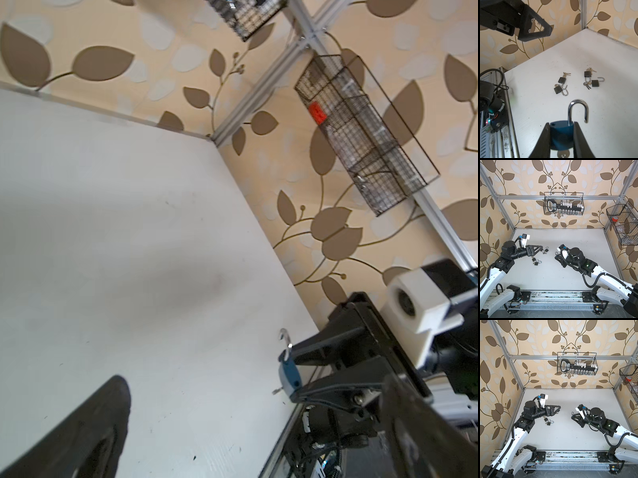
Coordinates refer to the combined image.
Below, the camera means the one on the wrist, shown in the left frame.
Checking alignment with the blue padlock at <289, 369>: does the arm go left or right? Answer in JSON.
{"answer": "right"}
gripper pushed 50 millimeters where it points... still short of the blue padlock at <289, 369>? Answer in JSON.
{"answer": true}
